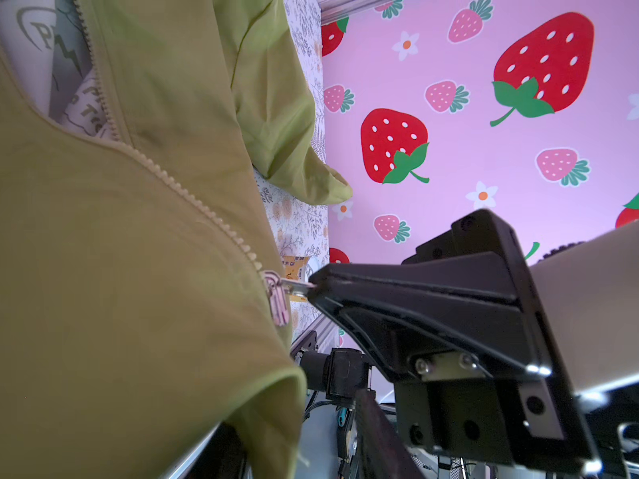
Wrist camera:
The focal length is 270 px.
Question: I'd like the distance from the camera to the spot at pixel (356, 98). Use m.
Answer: Depth: 0.718m.

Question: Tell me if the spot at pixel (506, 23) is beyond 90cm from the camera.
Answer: Nope.

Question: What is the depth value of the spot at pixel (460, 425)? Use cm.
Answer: It's roughly 11.1cm from the lens.

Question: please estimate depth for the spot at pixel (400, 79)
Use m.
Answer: The camera is 0.679m from the spot at pixel (400, 79).

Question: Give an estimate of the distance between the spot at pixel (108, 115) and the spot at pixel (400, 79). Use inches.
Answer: It comes to 26.6in.

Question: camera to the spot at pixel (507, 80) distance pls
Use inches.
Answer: Depth: 23.8in.

